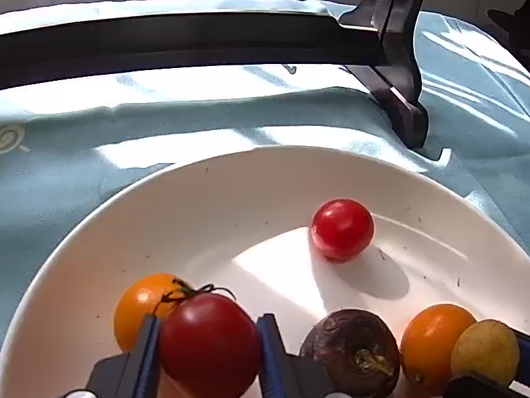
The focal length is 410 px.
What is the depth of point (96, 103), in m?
0.27
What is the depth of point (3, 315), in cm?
16.4
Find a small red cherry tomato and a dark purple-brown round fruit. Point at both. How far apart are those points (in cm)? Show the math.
Small red cherry tomato: pixel (342, 230), depth ≈ 18.5 cm
Dark purple-brown round fruit: pixel (352, 355), depth ≈ 14.1 cm
Gap in the image plane ≈ 4.6 cm
Depth gap = 18.5 − 14.1 = 4.4 cm
Distance = √(gap in the image plane² + depth gap²) = √(4.6² + 4.4²) = 6.4 cm
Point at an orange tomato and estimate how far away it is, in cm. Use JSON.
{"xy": [432, 345], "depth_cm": 13.6}
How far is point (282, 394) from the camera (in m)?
0.08
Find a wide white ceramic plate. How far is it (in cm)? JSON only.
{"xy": [45, 331], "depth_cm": 14.1}
